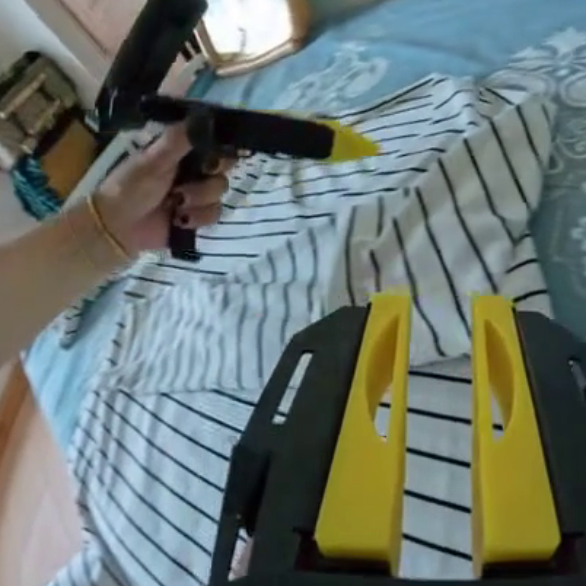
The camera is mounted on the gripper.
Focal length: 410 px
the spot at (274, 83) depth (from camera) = 0.811m
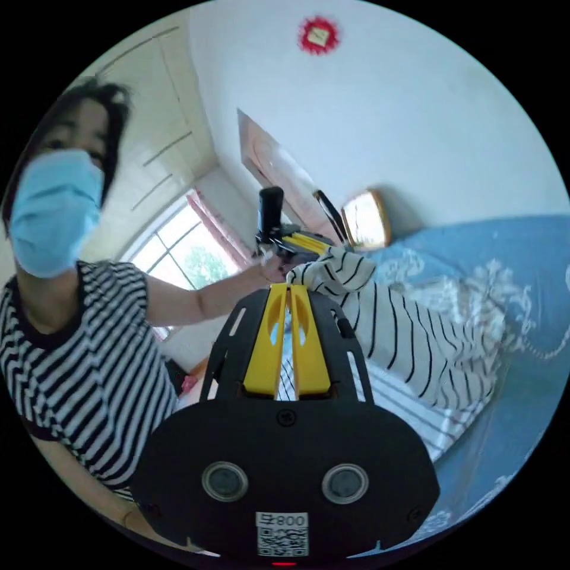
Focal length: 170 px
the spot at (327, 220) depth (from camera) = 1.663m
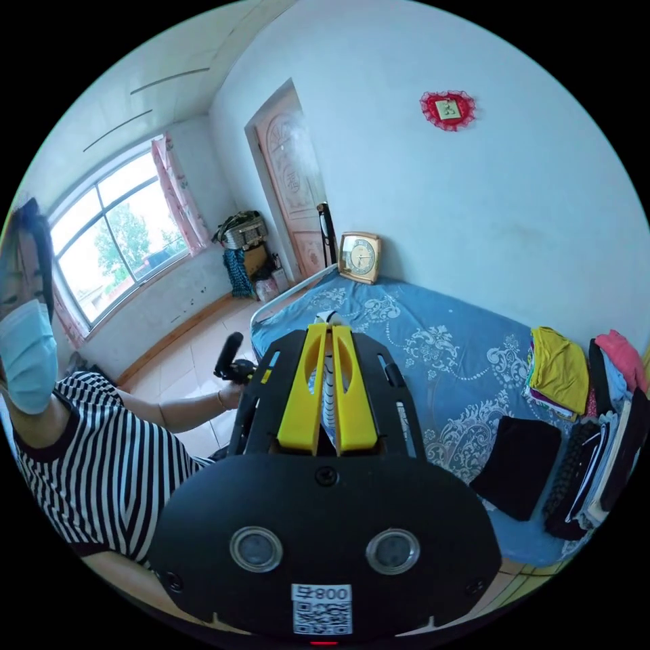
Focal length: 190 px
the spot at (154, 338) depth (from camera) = 2.541m
